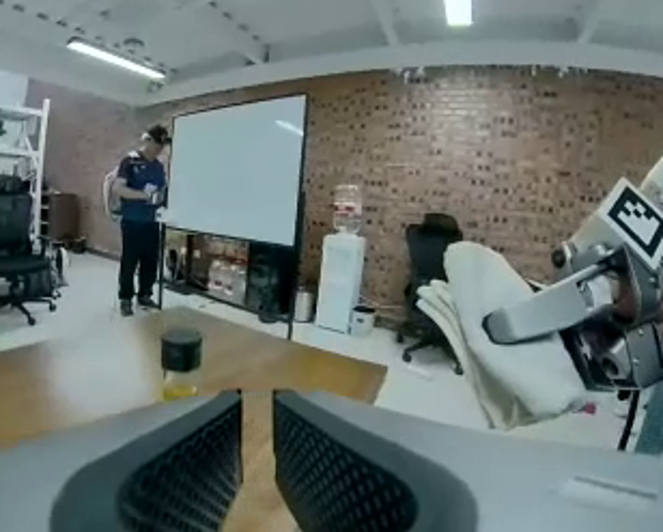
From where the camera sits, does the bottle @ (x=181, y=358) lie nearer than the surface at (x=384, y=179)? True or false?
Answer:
True.
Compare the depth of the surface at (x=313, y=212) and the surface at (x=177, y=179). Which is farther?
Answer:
The surface at (x=313, y=212) is farther.
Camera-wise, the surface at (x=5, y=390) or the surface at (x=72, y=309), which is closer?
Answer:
It looks like the surface at (x=5, y=390) is nearer.
